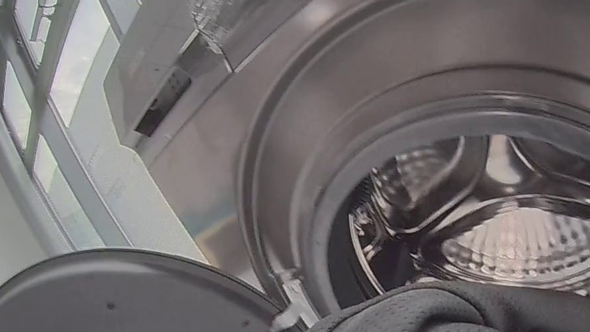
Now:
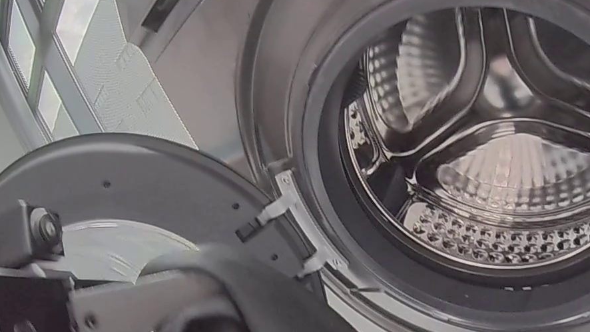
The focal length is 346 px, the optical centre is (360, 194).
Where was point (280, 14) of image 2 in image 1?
[278, 133]
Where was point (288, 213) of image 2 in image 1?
[299, 321]
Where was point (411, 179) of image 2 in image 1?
[417, 254]
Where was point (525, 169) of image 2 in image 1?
[532, 240]
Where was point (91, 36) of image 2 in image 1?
[85, 96]
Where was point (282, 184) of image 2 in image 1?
[290, 293]
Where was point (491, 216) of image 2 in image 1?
[500, 285]
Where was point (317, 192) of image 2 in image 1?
[327, 301]
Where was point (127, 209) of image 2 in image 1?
[134, 328]
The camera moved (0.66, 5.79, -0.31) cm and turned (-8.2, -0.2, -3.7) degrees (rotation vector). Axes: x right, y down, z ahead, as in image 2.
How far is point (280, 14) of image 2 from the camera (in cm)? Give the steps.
Match in image 1: (278, 133)
Lens distortion: too large to triangulate
Estimated depth: about 26.0 cm
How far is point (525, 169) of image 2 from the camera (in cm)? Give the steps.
Match in image 1: (532, 240)
Lens distortion: too large to triangulate
Estimated depth: about 53.8 cm
